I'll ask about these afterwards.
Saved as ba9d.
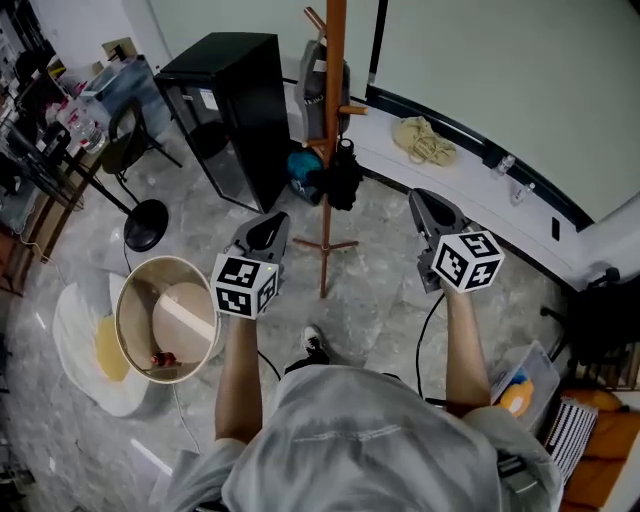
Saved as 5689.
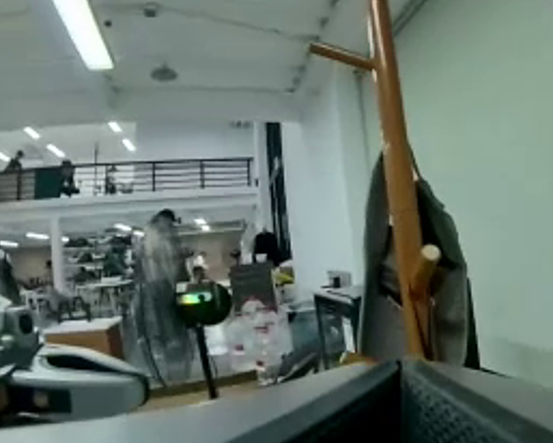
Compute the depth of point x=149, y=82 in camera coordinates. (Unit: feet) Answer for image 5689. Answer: about 9.8 ft
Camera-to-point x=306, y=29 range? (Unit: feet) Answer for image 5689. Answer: about 7.6 ft
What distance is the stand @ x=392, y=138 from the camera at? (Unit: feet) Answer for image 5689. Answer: about 1.2 ft
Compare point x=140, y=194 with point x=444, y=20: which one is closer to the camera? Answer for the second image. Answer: point x=444, y=20
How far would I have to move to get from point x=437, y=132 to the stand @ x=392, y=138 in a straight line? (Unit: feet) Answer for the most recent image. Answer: about 4.2 ft
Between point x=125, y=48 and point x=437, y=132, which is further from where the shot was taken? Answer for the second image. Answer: point x=125, y=48
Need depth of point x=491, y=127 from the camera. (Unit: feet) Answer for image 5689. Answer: about 3.5 ft
